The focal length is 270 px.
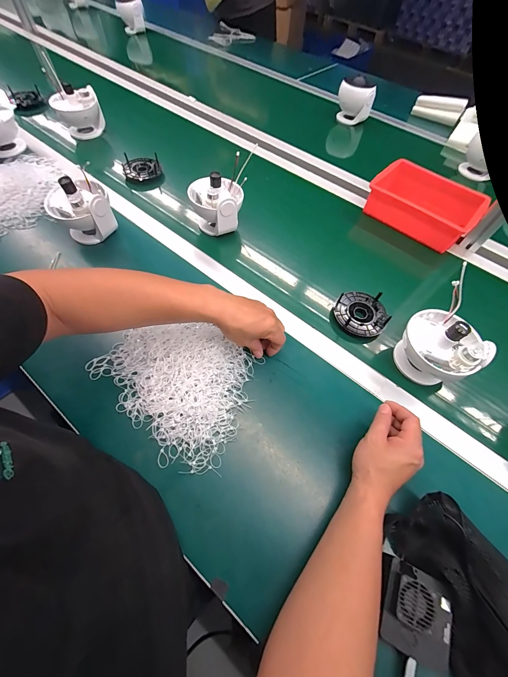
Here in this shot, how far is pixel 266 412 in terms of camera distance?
43.6cm

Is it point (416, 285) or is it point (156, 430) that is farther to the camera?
point (416, 285)

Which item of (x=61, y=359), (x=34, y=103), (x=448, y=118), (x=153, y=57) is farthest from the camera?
(x=153, y=57)

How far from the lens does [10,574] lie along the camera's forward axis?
0.17 meters

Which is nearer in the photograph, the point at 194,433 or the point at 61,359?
the point at 194,433

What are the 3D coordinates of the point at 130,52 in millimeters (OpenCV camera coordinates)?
(-607, -1408, 1342)

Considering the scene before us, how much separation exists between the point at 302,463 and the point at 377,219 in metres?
0.62

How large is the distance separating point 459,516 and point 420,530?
51 mm

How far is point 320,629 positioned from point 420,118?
55.75 inches

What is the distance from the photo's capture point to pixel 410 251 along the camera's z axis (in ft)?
2.29

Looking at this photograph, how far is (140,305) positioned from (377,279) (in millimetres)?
705

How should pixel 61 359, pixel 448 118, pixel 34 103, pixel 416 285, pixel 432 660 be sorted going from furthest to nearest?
pixel 448 118 > pixel 34 103 > pixel 416 285 > pixel 61 359 > pixel 432 660

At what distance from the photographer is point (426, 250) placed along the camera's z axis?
0.67 metres

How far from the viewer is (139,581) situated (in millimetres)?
261

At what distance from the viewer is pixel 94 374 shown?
445 millimetres

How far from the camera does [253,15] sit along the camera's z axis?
1388 millimetres

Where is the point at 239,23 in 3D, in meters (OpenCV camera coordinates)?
(-0.077, -1.643, 1.421)

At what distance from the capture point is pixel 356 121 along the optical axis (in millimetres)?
948

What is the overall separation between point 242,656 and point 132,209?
871 millimetres

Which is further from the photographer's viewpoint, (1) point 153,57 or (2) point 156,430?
(1) point 153,57

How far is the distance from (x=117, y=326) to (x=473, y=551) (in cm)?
51.1

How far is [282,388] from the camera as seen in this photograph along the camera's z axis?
45.6 cm

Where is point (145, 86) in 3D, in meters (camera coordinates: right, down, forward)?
(-0.398, -0.924, 0.998)
